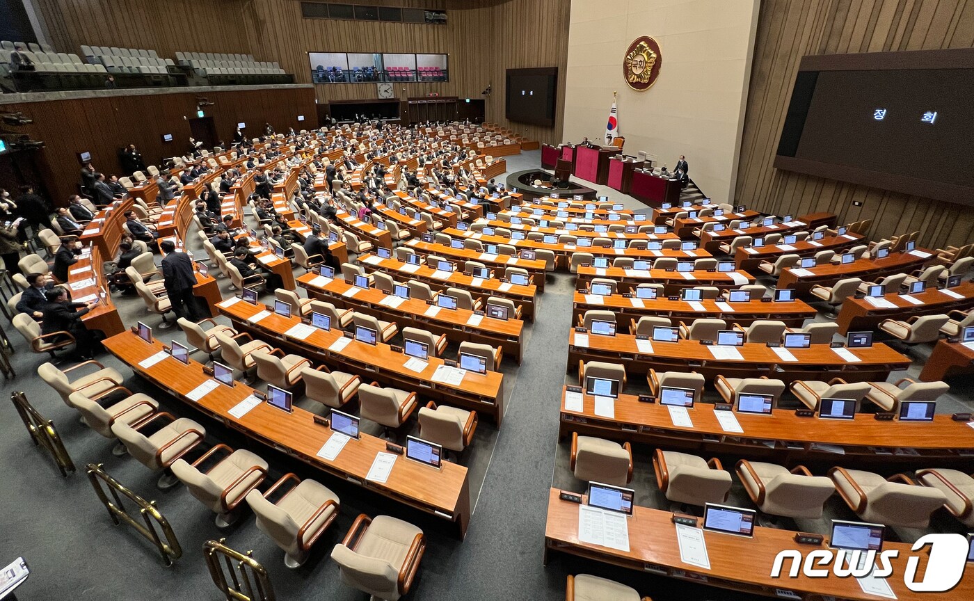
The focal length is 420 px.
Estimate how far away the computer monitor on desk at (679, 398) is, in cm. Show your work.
Edges: (659, 395), (694, 398)
Real size ≈ 41.3 cm
Size in the image = √((694 - 659)² + (398 - 395)²) = 35 px
Distance = focal length × real size / size in the image = 420 × 41.3 / 35 = 495.6 cm
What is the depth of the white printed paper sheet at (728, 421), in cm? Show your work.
Edges: (713, 410), (743, 433)
Real size ≈ 42.2 cm
Size in the image = √((743 - 713)² + (433 - 410)²) = 38 px
Distance = focal length × real size / size in the image = 420 × 42.2 / 38 = 466.4 cm
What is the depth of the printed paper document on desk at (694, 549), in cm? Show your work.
Edges: (675, 524), (710, 569)
Real size ≈ 45.3 cm
Size in the image = √((710 - 675)² + (569 - 524)²) = 57 px
Distance = focal length × real size / size in the image = 420 × 45.3 / 57 = 333.8 cm
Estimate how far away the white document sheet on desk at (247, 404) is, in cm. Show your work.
Edges: (232, 415), (258, 397)
Real size ≈ 37.5 cm
Size in the image = √((258 - 232)² + (415 - 397)²) = 32 px
Distance = focal length × real size / size in the image = 420 × 37.5 / 32 = 492.2 cm
